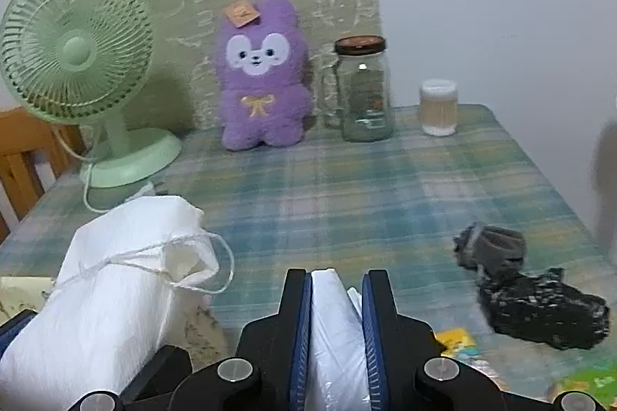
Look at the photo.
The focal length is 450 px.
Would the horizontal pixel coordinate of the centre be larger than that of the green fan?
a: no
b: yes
b
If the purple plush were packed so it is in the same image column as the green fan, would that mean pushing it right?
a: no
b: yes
a
